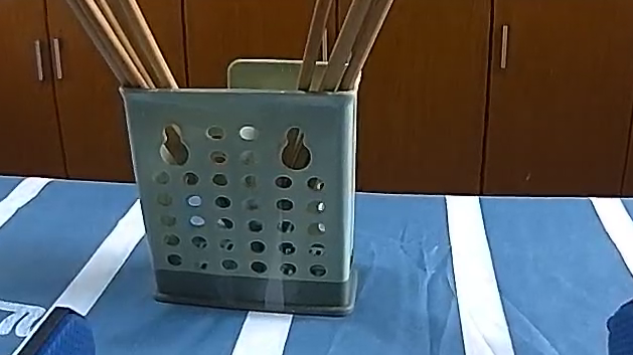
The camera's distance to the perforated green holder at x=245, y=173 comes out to 14 inches.
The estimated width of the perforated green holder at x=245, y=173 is 5 inches.
